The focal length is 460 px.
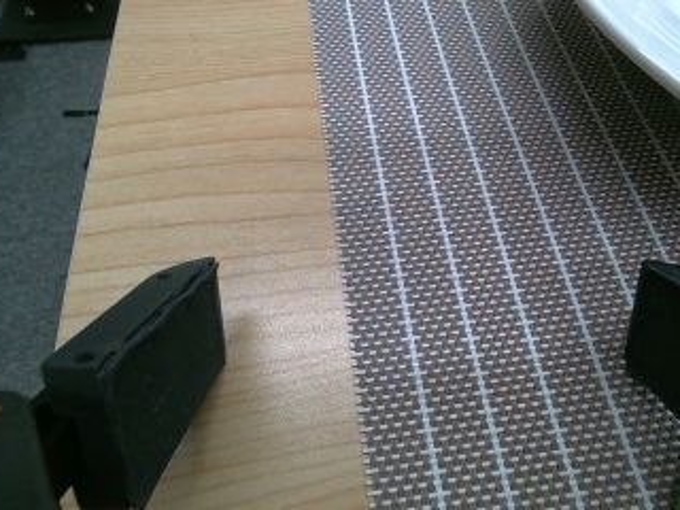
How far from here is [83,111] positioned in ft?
3.566

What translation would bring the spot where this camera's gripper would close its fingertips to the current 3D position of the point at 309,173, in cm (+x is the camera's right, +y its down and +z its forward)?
(-2.9, -2.9, 1.2)

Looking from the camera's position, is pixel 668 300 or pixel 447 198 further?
pixel 447 198

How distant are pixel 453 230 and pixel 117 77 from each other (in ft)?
0.364

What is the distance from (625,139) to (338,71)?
0.281ft

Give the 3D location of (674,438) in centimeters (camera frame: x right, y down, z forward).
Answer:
(6.8, 3.7, 8.7)

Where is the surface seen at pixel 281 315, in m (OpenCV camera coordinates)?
(-0.013, 0.014, 0.106)

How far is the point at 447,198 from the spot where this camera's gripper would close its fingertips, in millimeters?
24

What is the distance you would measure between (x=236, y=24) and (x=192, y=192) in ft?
0.217

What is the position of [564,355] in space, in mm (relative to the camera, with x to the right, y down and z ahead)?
(49, 22, 96)

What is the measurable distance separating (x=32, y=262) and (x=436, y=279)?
0.995 meters

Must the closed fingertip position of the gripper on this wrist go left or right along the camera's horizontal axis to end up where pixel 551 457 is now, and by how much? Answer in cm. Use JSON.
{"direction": "right", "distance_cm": 2.1}

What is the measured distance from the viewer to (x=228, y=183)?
124mm

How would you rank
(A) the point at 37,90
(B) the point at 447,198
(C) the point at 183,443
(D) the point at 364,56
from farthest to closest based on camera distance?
(A) the point at 37,90 → (D) the point at 364,56 → (B) the point at 447,198 → (C) the point at 183,443

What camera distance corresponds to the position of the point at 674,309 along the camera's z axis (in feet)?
0.234

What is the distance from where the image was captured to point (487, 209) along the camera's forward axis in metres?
0.115

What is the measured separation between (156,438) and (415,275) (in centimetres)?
6.3

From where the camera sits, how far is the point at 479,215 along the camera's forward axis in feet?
0.374

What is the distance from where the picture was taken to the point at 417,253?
11.0cm

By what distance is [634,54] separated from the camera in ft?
0.281

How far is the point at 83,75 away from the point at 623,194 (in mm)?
1299

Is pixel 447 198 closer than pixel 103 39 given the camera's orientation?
Yes

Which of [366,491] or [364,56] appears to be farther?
[364,56]

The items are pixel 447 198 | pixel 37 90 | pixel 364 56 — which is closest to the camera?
pixel 447 198

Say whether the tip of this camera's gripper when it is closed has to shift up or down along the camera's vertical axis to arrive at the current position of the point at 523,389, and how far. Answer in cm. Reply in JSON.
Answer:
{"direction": "down", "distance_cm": 2.1}

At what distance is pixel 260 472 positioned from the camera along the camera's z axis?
92 millimetres

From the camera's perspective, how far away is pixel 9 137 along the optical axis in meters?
1.064
